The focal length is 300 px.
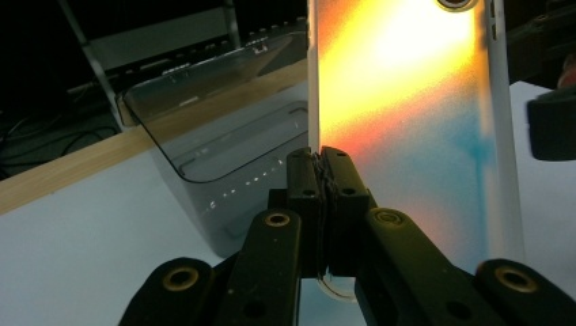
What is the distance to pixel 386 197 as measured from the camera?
0.107 meters

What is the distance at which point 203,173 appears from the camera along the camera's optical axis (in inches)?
13.20

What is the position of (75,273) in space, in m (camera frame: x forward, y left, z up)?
(0.253, 0.184, -0.095)

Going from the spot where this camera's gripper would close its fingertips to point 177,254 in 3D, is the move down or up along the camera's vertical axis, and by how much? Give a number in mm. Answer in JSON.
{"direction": "down", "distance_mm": 74}

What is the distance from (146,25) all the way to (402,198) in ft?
5.696

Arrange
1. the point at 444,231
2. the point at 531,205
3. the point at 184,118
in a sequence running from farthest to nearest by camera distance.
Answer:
the point at 184,118 > the point at 531,205 > the point at 444,231

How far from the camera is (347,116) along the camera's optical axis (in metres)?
0.111

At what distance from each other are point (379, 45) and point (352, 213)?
74mm

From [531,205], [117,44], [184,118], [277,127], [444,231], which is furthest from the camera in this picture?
[117,44]

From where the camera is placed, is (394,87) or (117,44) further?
(117,44)

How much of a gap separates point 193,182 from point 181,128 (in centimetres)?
21.5

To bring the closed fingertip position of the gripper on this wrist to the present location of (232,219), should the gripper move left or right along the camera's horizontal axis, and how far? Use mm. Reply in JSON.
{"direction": "left", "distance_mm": 52}

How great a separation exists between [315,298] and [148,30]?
1661mm

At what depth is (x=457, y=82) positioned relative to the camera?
4.20 inches

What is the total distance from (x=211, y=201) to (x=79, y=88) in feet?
6.336

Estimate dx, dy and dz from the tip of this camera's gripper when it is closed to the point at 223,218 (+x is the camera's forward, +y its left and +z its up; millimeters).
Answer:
(107, 58, -33)

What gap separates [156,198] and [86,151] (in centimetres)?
17.9

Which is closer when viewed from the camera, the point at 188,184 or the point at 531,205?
the point at 188,184

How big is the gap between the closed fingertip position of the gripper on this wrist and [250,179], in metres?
0.102

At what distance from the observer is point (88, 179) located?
1.105ft

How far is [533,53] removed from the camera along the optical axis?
0.144 meters

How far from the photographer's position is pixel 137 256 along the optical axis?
0.262m

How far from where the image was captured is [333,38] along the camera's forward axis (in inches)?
4.50

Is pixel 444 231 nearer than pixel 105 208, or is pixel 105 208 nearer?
pixel 444 231

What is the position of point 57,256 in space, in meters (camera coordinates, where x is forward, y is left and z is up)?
(0.266, 0.210, -0.084)

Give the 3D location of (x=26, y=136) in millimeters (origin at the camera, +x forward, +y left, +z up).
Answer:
(1548, 1385, 142)

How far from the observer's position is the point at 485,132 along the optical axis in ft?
0.342
